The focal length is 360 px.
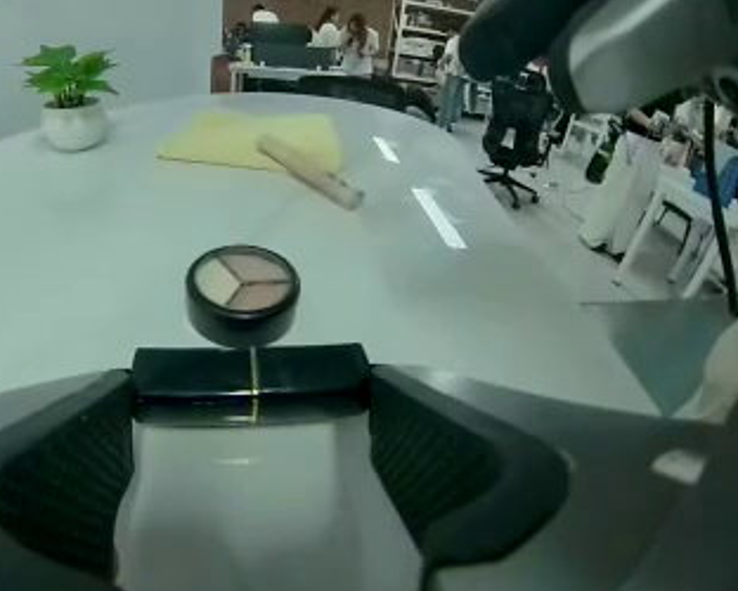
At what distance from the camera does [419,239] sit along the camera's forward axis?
0.797 feet

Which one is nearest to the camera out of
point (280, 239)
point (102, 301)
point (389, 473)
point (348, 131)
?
point (389, 473)

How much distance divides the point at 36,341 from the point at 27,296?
0.102 ft

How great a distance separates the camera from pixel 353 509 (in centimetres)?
10.9

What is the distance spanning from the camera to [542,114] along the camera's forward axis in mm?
2908

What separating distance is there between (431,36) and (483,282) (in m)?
5.299

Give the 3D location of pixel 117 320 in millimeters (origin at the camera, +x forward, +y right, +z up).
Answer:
(129, -104, -16)

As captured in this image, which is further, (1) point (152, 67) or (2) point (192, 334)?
(1) point (152, 67)

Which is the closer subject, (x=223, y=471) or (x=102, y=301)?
(x=223, y=471)

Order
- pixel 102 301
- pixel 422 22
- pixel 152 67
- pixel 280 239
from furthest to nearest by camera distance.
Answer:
1. pixel 422 22
2. pixel 152 67
3. pixel 280 239
4. pixel 102 301

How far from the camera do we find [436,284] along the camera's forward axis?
0.682 feet

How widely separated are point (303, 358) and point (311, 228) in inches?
5.23

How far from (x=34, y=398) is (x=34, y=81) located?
28.8 cm

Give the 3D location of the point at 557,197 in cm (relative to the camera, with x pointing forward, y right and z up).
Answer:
(373.8, 204.1, 94.0)

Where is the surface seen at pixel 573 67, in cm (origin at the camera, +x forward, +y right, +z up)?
(8.4, 6.0, 5.7)

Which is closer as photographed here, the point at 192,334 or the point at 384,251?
the point at 192,334

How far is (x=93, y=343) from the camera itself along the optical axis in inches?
4.59

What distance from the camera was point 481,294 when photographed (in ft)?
0.693

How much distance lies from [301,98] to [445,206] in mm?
414

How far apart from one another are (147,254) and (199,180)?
0.100m

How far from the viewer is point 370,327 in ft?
0.560

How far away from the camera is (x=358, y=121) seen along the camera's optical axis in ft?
1.548

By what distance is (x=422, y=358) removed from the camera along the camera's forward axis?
164 millimetres
